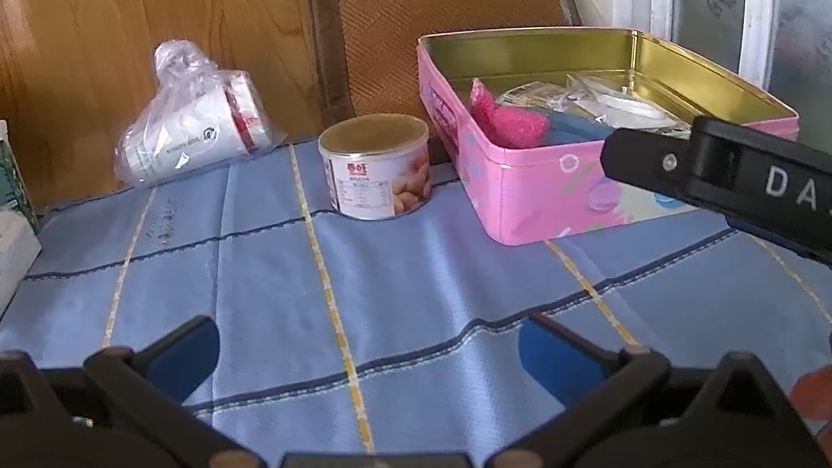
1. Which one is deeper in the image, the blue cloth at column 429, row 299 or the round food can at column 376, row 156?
That's the round food can.
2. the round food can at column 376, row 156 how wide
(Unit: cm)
I'd put it at 7.5 centimetres.
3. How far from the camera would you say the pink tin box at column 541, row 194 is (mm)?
285 millimetres.
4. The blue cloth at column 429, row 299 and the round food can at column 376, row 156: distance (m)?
Close to 0.107 metres.
